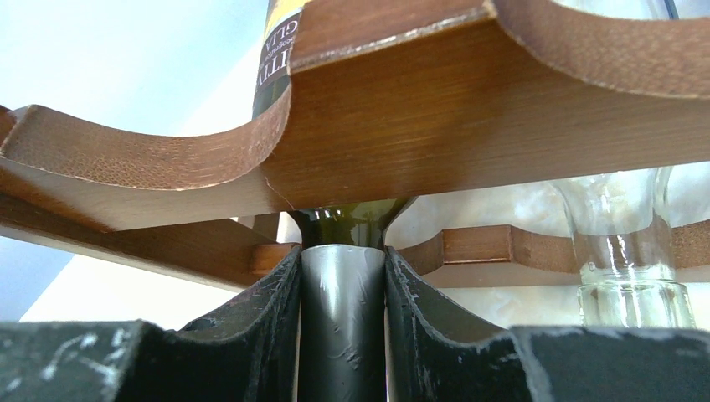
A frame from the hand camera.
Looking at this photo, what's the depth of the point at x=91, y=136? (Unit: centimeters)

8.3

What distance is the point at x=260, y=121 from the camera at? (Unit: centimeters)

7.6

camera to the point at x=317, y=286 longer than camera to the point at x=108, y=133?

yes

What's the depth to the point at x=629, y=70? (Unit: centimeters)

4.7

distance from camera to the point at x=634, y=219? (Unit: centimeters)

12.1

